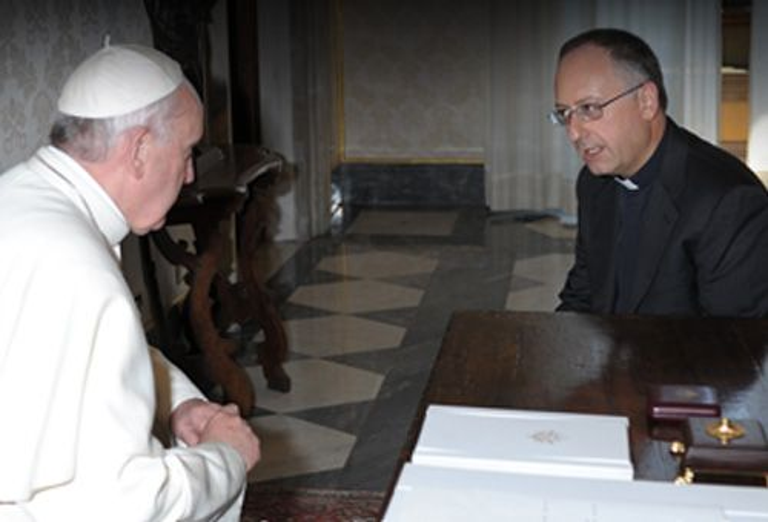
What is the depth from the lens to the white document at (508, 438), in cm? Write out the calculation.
Opposite edges: (418, 436), (629, 448)
Physical size across the line of sight ~ 31.7 cm
Size in pixels = sqrt((629 - 418)**2 + (448 - 436)**2) = 211 px
Focal length ~ 1270 px
Depth = focal length * physical size / size in pixels = 1270 * 31.7 / 211 = 190.8 cm
